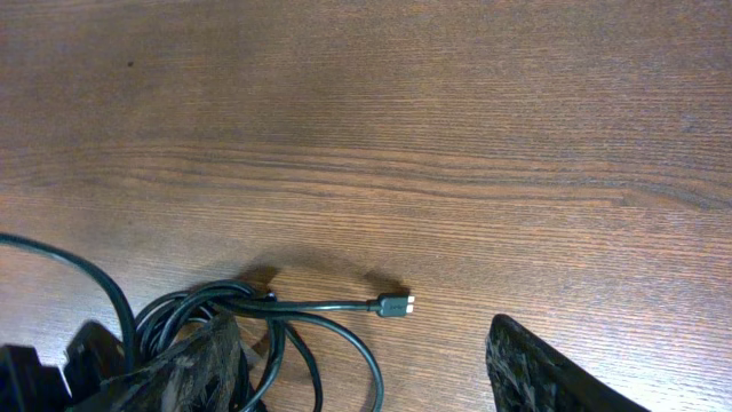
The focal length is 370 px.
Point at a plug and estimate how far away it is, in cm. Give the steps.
Pixel: (392, 303)
Edge pixels: (373, 304), (413, 304)
Span in the image = 413 - 373 = 40 px
Actual span ≈ 2.7 cm
Depth = focal length · actual span / span in the image = 370 · 2.7 / 40 = 25.0 cm
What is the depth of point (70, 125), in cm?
34.3
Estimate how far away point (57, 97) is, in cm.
35.0
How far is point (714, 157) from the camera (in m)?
0.220
